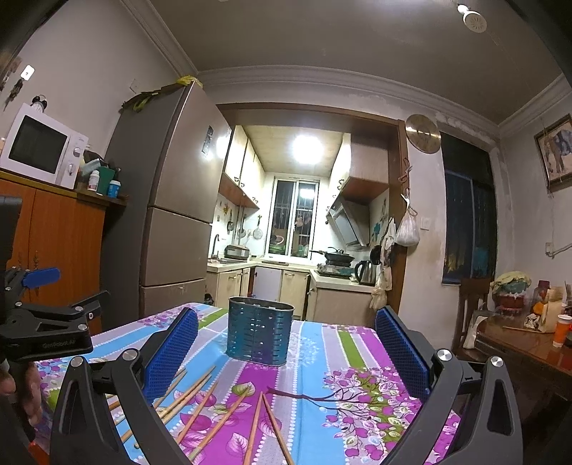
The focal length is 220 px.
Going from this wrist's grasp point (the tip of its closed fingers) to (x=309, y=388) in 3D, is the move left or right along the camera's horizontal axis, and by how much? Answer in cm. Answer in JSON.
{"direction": "right", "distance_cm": 4.5}

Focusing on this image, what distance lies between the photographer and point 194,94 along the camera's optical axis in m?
0.875

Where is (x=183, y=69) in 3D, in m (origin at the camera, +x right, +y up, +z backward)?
(-0.899, 1.546, -1.332)

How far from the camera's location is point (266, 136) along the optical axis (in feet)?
7.953

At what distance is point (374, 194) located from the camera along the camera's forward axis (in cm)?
202.4

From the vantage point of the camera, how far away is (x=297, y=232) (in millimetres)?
3744

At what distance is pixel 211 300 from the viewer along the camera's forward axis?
5.582ft

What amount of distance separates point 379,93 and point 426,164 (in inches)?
28.74

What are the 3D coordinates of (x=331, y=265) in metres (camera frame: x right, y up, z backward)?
(0.482, -0.227, -2.228)

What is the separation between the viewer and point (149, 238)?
0.807 m

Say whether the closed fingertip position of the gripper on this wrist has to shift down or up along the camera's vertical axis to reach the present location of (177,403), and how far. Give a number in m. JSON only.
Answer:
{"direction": "down", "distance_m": 0.211}

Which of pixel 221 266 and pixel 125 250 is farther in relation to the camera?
pixel 221 266

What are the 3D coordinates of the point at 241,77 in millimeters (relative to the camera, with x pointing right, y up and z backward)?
(-380, 1454, -1492)

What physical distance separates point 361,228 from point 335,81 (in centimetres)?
149.4

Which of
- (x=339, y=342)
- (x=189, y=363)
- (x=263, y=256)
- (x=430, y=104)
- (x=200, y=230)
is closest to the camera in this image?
(x=189, y=363)

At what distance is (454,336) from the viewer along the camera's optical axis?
4.131ft

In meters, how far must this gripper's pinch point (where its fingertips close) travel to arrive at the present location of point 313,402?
0.304

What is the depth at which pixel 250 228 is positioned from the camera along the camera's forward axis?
11.904 feet

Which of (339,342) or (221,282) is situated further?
(221,282)

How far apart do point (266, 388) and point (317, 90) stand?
1.910 meters

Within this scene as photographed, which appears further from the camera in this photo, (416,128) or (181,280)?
(416,128)

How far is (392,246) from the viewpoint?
1416 mm

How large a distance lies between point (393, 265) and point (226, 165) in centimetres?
169.7

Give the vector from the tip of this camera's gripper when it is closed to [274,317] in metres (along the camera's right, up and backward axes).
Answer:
(-0.023, -0.119, -0.321)

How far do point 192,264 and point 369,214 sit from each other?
1.889 meters

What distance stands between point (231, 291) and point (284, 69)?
2.117m

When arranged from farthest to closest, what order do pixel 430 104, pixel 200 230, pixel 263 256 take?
pixel 263 256 → pixel 430 104 → pixel 200 230
